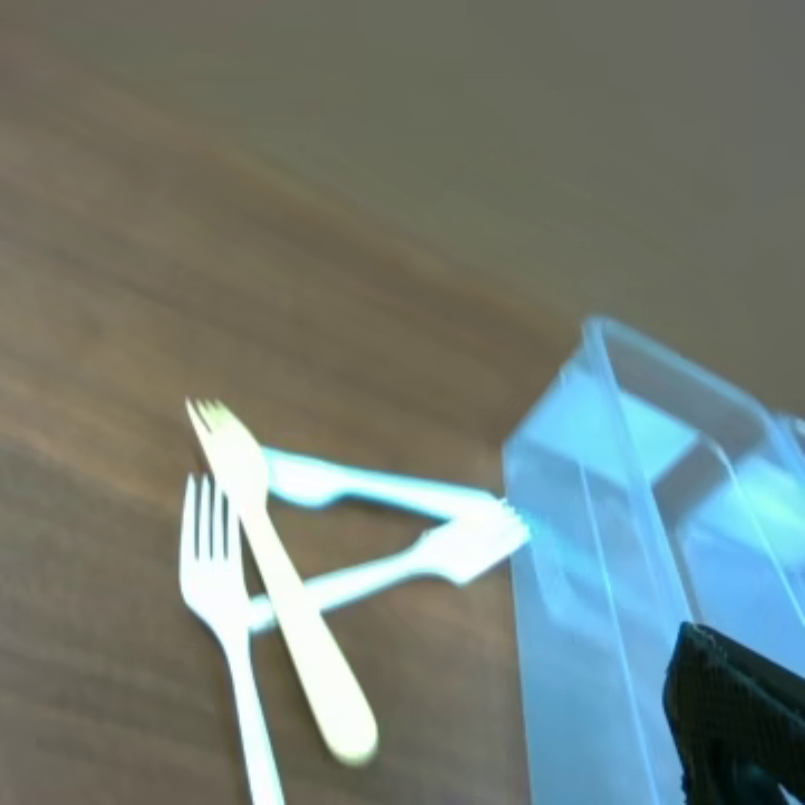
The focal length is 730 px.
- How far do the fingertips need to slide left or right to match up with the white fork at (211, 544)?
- Left by 4.5 cm
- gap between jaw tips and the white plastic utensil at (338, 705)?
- ~18.2 cm
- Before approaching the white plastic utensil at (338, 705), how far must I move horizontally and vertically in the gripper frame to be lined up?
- Right by 0.6 cm, down by 14.1 cm
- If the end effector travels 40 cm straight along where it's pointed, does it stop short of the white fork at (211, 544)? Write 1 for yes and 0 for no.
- 0
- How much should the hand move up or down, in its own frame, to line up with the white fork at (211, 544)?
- Down by 10.9 cm
